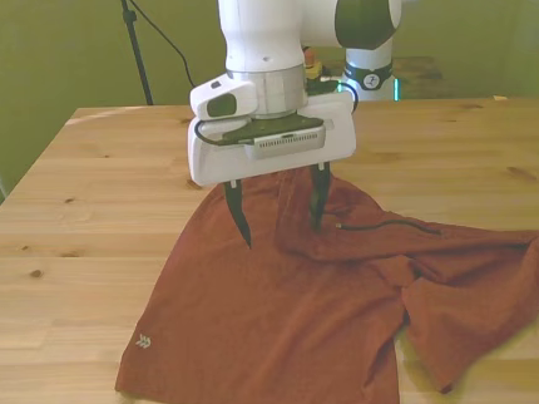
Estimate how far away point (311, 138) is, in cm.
57.1
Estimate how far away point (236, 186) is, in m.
0.569
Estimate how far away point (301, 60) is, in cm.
54.0
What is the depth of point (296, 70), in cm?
51.9
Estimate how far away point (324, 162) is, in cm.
59.4
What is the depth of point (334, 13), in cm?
53.1
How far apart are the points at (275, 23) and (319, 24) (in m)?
0.075
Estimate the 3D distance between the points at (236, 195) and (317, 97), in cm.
14.9
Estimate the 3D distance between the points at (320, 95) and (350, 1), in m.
0.113
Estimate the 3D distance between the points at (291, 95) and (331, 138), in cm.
8.6
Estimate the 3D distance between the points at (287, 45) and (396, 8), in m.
0.130
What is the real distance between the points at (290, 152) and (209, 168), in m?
0.094
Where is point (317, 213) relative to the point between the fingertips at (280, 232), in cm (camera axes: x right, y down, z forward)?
4.7, -2.5, -0.6
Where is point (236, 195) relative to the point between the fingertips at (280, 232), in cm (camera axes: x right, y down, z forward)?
-5.0, -5.3, -4.7
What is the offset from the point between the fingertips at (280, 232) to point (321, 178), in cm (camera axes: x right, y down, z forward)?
5.1, -7.0, -2.0
